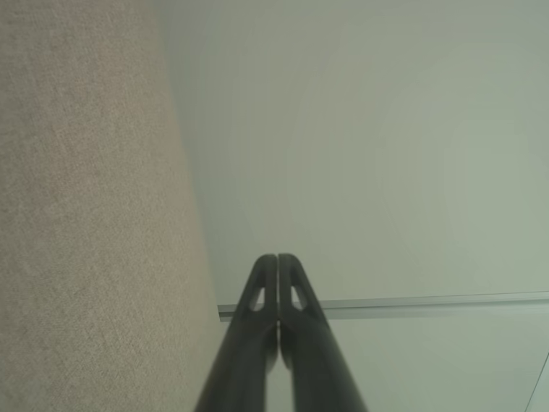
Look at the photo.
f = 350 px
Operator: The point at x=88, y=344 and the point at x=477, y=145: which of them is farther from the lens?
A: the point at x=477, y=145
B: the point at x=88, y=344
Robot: A
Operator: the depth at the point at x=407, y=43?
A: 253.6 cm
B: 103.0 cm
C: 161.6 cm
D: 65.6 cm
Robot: D
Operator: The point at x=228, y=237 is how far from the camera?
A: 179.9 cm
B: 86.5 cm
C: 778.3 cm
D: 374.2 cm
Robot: B
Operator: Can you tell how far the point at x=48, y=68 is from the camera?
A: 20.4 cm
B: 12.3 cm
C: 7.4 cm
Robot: A
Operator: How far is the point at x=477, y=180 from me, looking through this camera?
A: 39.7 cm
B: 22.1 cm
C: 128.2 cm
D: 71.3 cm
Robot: D
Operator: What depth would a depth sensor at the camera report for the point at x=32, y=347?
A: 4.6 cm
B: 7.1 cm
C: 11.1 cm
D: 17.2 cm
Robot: D
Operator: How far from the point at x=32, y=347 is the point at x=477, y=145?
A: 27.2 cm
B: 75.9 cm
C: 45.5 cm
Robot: B
